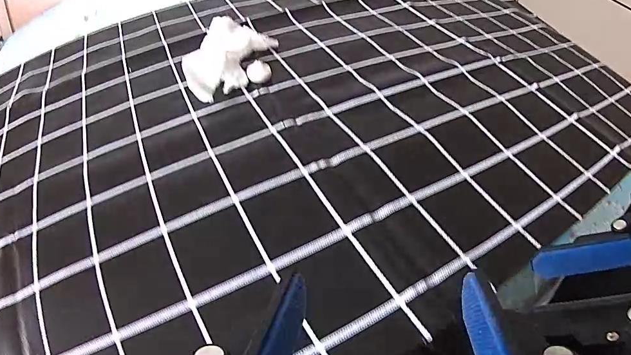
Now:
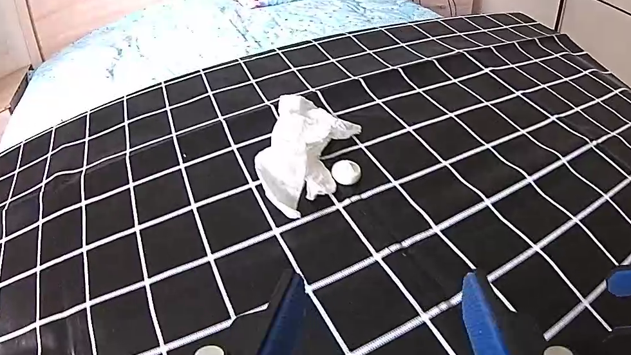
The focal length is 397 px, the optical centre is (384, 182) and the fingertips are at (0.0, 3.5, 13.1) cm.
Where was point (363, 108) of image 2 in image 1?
[285, 31]
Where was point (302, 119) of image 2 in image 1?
[227, 33]
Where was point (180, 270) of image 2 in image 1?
[114, 150]
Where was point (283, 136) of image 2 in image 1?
[209, 45]
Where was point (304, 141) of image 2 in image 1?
[226, 48]
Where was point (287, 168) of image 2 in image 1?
[208, 69]
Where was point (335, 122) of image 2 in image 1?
[255, 35]
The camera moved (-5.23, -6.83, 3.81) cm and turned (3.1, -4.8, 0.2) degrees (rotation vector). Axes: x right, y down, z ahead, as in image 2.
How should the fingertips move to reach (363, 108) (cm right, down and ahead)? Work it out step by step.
In image 1: (285, 31)
Lens distortion: too large to triangulate
Estimated depth ≈ 36.9 cm
Right of the camera = (x - centre x) * depth / focal length = (363 - 384) * 36.9 / 397 = -2.0 cm
Down from the camera = (y - centre y) * depth / focal length = (108 - 182) * 36.9 / 397 = -6.9 cm
Offset = (right, down, depth) - fingertips = (-2.0, -6.9, 36.9) - (0.0, 3.5, 13.1) = (-2.0, -10.4, 23.8) cm
Is that point where the fingertips would close? no
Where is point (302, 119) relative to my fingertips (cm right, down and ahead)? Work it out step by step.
In image 1: (227, 33)
Lens distortion: too large to triangulate
Estimated depth ≈ 30.9 cm
Right of the camera ≈ -6.5 cm
Down from the camera ≈ -5.0 cm
Offset = (right, down, depth) - fingertips = (-6.5, -5.0, 30.9) - (0.0, 3.5, 13.1) = (-6.5, -8.5, 17.8) cm
Is that point where the fingertips would close? no
